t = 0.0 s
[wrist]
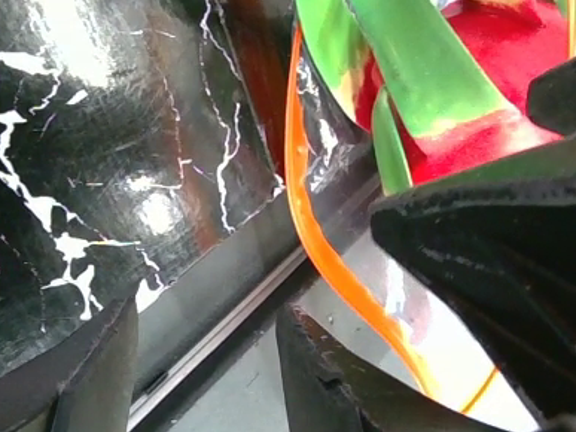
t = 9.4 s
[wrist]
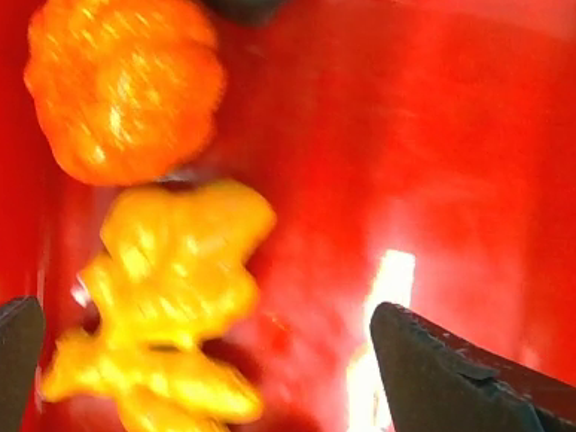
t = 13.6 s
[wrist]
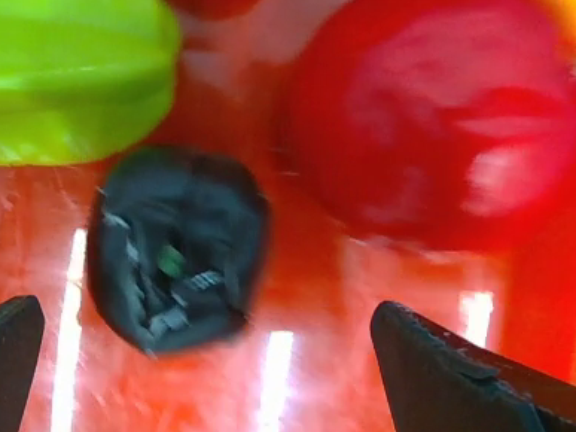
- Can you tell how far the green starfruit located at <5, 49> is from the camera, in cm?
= 13.8
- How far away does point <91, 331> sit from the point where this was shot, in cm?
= 19.9
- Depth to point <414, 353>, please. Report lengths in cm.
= 12.1
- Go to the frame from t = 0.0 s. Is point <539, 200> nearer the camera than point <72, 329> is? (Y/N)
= Y
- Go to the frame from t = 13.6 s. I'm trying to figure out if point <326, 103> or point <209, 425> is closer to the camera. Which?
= point <326, 103>
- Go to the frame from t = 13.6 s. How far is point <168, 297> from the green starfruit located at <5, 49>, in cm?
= 7.5
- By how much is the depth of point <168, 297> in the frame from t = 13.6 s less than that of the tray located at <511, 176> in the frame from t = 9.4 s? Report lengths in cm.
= 11.2
